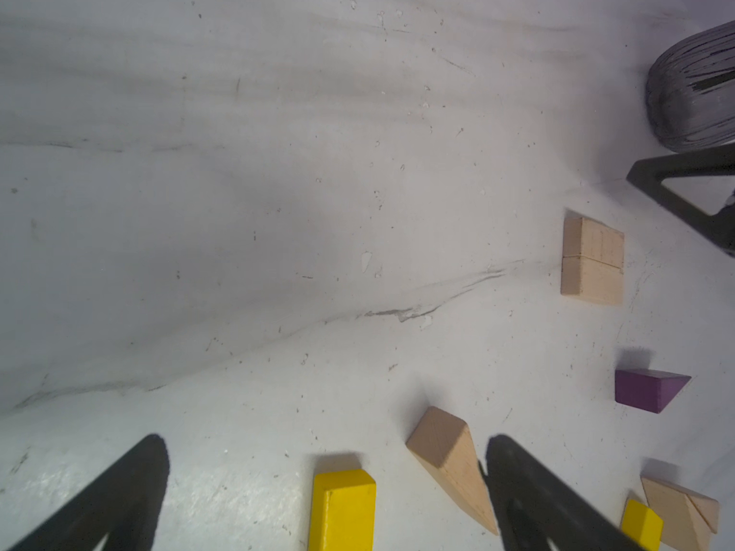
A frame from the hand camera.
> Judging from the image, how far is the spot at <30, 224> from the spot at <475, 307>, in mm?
233 millimetres
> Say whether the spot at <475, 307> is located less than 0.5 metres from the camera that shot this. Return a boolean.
true
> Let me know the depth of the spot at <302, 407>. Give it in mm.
162 millimetres
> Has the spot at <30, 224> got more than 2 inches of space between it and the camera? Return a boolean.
true
